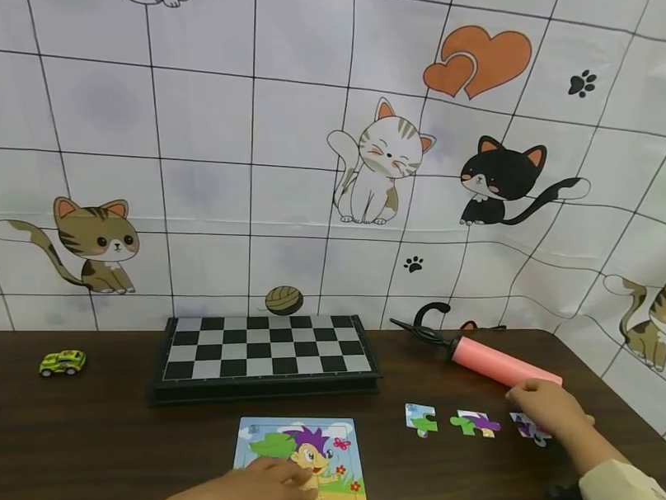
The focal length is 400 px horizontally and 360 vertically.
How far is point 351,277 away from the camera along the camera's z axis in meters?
0.659

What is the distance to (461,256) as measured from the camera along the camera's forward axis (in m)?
0.678

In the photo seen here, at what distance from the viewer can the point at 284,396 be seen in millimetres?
540

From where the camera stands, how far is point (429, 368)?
64.0cm

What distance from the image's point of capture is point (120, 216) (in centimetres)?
55.1

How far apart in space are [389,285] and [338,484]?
34.0 centimetres

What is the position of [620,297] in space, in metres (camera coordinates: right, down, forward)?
(0.459, 0.084, 0.637)

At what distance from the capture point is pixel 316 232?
0.608 metres

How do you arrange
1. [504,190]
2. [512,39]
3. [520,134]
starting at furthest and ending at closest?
[504,190] → [520,134] → [512,39]

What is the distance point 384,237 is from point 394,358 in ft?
0.725

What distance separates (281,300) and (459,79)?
442 millimetres

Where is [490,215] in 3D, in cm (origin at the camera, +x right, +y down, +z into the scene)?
(25.3, -6.2, 64.0)

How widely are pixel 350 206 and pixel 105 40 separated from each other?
37.2 centimetres

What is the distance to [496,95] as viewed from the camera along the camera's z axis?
1.696 ft

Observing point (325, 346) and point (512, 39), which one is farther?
point (325, 346)

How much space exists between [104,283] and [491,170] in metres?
0.611

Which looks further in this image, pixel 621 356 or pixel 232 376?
pixel 621 356

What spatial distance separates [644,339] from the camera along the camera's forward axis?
0.600 meters

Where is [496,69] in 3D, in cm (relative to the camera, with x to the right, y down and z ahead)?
(20.3, -24.9, 49.7)

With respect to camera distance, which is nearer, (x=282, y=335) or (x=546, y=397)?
(x=546, y=397)

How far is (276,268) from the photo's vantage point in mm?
629

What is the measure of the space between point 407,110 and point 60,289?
58.2 centimetres

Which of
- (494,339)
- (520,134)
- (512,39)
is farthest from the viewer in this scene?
(494,339)
